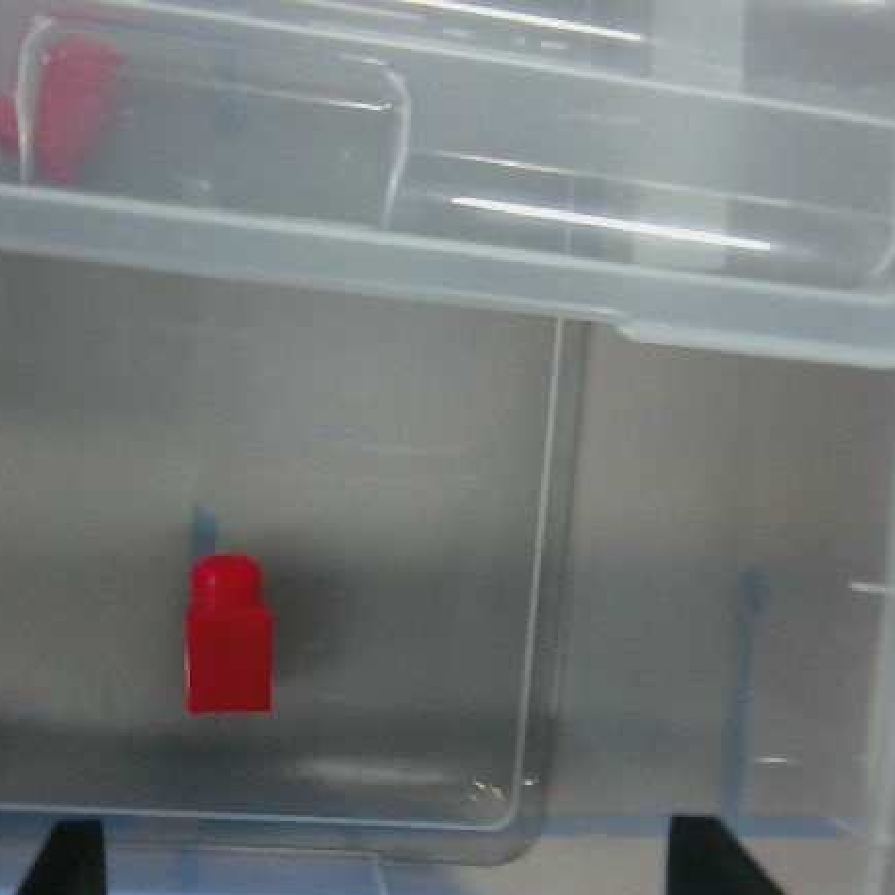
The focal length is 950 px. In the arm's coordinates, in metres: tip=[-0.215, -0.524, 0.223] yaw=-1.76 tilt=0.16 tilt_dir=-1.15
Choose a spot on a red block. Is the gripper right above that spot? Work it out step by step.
Red block: pixel (229, 634)
Going straight down, the gripper lands at: (278, 629)
Gap right in the image: about -0.020 m
Gap up in the image: about 0.004 m
Image right, in the arm's axes = (cos(yaw), sin(yaw)) = (cos(-1.76), sin(-1.76)) = (-0.188, -0.982)
Image up, in the arm's axes = (-sin(yaw), cos(yaw)) = (0.982, -0.188)
Move = gap right * image right + gap up * image up = -0.020 * (-0.188, -0.982) + 0.004 * (0.982, -0.188) = (0.008, 0.019) m
New position = tip + move = (-0.215, -0.524) + (0.008, 0.019) = (-0.207, -0.505) m
Length of the move = sqrt(0.008^2 + 0.019^2) = 0.021 m
Lined up (within 0.02 m)? 0.021 >= 0.02, so no
